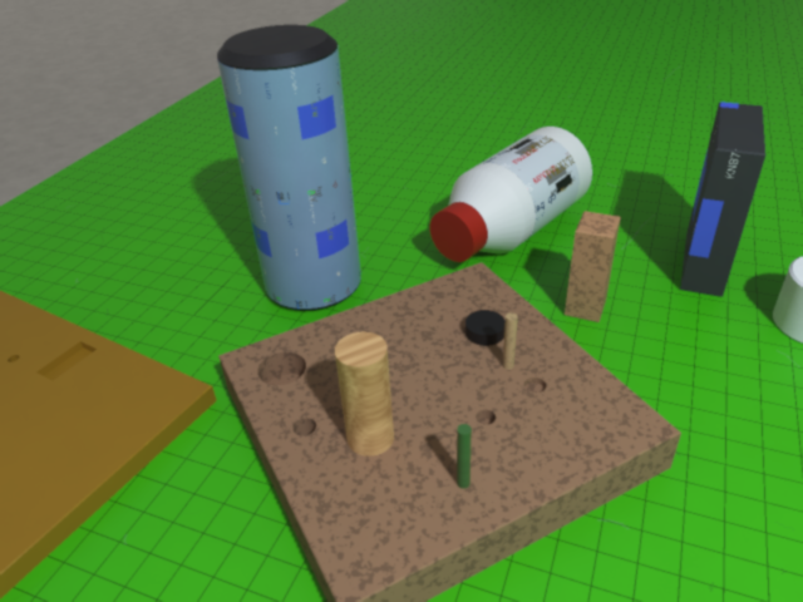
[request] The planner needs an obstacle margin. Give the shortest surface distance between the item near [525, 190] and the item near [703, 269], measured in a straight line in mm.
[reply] 60
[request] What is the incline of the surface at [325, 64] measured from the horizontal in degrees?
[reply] 89
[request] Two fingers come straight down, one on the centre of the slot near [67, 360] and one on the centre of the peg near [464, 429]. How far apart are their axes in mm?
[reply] 201
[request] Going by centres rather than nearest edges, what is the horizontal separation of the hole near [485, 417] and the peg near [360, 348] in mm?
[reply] 46
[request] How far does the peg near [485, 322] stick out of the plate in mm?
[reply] 6
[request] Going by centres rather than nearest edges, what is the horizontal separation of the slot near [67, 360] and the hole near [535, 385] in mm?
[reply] 218
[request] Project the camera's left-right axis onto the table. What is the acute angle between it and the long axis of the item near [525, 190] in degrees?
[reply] 48
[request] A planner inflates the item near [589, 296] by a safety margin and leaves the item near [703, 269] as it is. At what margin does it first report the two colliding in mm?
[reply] 41
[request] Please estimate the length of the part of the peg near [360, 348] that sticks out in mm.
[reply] 45
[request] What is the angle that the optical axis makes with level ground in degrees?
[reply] 37
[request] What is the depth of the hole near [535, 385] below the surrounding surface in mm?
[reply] 3
